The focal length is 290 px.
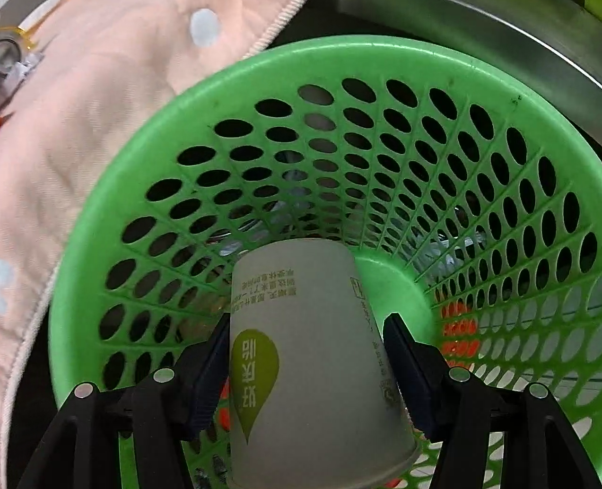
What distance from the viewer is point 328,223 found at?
263 millimetres

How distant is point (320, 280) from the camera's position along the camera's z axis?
100mm

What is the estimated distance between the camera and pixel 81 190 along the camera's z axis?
0.363 ft

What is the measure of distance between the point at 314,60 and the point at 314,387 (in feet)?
0.448

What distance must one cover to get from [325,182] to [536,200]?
0.144 meters

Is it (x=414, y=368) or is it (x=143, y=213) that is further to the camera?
(x=143, y=213)

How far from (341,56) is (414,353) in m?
0.132

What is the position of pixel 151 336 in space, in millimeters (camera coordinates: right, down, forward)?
(-81, 49, 137)

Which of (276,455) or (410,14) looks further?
(410,14)

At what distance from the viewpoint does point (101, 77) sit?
0.319 ft

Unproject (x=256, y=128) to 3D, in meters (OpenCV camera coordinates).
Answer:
(-0.024, -0.061, 0.143)

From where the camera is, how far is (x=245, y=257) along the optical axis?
0.383 ft

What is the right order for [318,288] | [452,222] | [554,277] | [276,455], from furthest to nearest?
[452,222] > [554,277] > [318,288] > [276,455]

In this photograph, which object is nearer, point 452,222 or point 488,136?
point 488,136

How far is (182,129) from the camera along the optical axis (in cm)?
11.9

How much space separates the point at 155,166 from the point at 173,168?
0.011 metres

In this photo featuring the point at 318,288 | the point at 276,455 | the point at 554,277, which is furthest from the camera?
the point at 554,277

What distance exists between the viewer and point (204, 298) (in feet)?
0.622

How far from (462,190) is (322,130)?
0.100 meters

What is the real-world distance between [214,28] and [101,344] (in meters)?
0.170

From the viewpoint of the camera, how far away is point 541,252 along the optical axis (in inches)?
5.05

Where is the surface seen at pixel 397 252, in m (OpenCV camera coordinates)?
(0.101, 0.009, 0.294)

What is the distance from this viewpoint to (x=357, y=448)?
0.208ft
